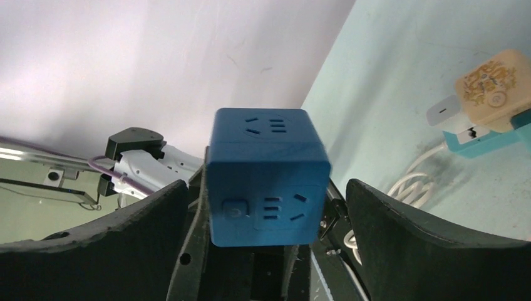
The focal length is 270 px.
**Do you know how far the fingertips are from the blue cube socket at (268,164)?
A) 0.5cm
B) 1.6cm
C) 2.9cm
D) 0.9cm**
C

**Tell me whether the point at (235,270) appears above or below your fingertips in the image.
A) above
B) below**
B

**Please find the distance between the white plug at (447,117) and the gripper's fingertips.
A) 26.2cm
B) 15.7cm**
A

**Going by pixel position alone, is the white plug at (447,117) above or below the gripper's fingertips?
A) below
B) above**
B

